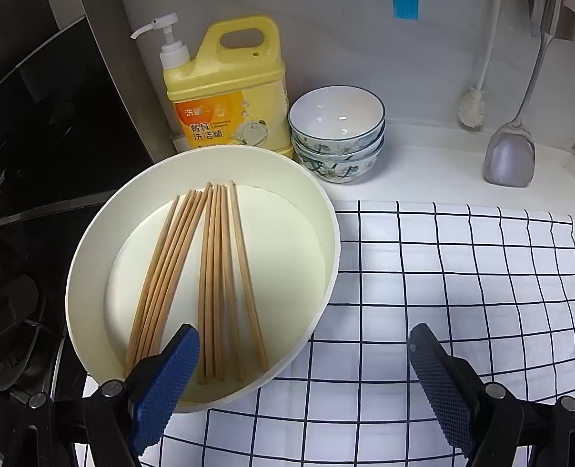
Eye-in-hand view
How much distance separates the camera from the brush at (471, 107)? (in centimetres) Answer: Around 33.9 centimetres
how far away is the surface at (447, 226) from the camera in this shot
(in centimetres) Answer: Around 31.4 centimetres
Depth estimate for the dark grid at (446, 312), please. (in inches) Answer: Around 10.4 inches
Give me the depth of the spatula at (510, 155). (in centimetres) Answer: Around 30.7 centimetres
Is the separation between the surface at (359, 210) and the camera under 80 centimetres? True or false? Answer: True
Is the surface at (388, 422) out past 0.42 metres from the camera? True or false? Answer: False
